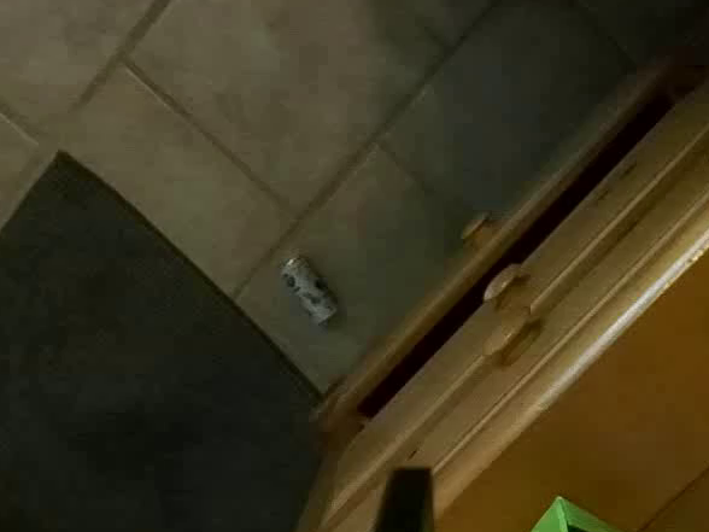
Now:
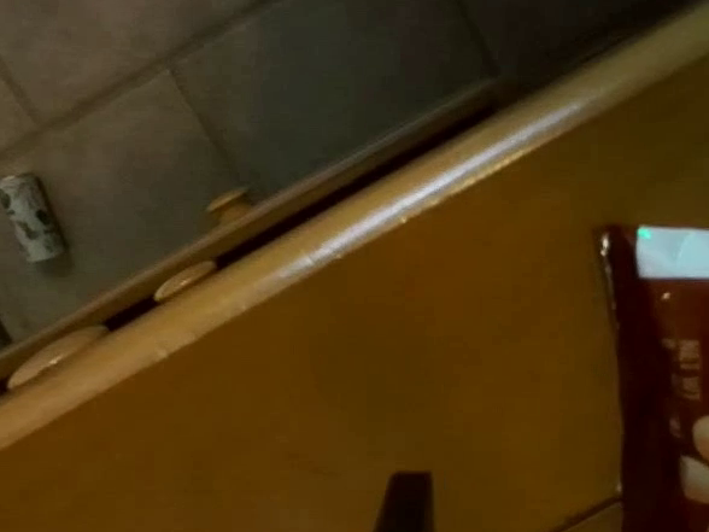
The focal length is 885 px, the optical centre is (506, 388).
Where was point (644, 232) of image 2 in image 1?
out of view
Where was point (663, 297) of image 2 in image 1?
out of view
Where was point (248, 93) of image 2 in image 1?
[442, 142]
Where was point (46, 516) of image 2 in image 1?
[648, 356]
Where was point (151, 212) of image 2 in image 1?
[392, 258]
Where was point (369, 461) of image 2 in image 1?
out of view
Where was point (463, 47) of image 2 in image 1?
[599, 49]
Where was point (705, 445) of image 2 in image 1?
out of view
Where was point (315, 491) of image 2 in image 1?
out of view
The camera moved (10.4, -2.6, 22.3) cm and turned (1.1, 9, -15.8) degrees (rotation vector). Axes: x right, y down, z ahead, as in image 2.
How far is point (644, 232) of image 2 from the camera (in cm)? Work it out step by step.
Same point in image 1: out of view, so can't triangulate
Depth by eye ≈ 18.1 cm
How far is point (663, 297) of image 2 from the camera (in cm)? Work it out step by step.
Same point in image 1: out of view, so can't triangulate
Depth by eye ≈ 17.8 cm
